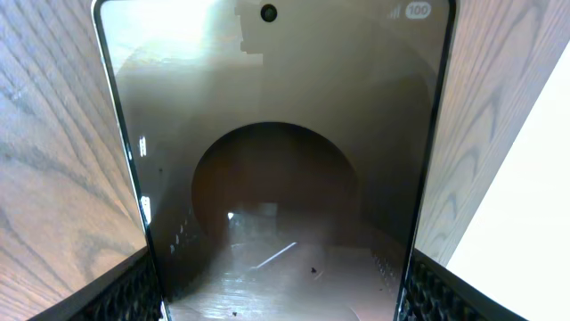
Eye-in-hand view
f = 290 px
Prompt: How far back from the lens is the surface at (464, 176)? A rough figure will do.
Response: about 471 mm

Prompt: the depth at the surface at (521, 274)? A rough figure will do.
Response: about 558 mm

Prompt: Estimate depth: the surface at (497, 104). A rough figure will do.
Response: about 372 mm

Prompt: Say how much deeper the surface at (445, 164) sits than the surface at (165, 139). A rough figure will do.
Response: about 335 mm

